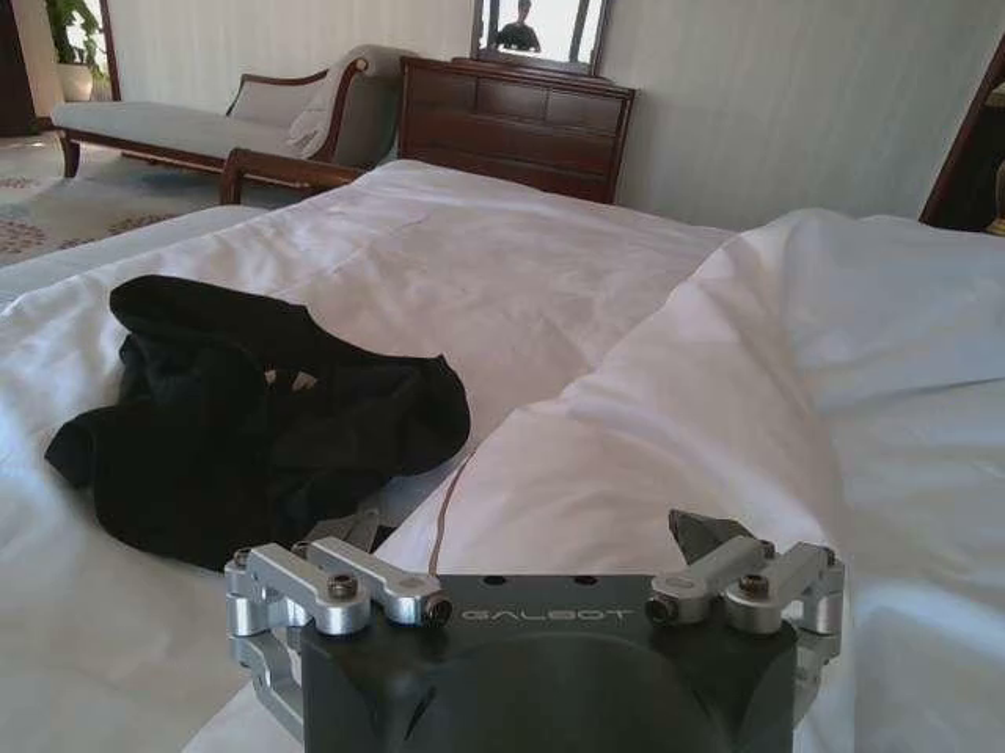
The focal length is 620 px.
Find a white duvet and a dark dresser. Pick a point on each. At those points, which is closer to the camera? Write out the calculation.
White duvet: at (420, 259), depth ~ 99.5 cm
Dark dresser: at (542, 129), depth ~ 298.8 cm
Comparison: 99.5 < 298.8
Answer: white duvet
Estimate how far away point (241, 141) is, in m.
3.204
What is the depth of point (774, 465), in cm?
29.3
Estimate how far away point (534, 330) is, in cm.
81.3
